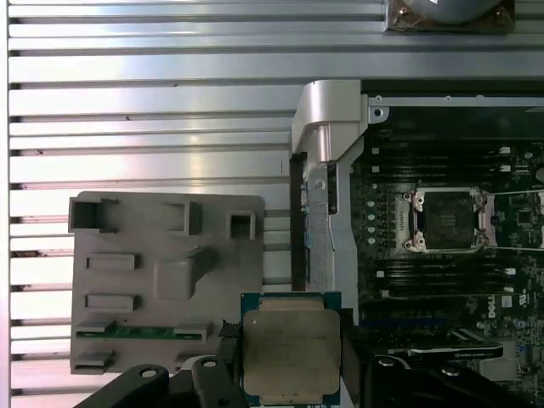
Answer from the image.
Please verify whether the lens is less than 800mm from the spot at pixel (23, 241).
yes
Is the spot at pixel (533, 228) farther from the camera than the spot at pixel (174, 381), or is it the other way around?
the spot at pixel (533, 228)
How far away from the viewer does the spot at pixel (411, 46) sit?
approximately 413mm
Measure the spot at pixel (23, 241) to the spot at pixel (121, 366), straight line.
approximately 186mm
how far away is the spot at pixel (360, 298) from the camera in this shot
approximately 383mm
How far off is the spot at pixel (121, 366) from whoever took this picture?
approximately 382mm
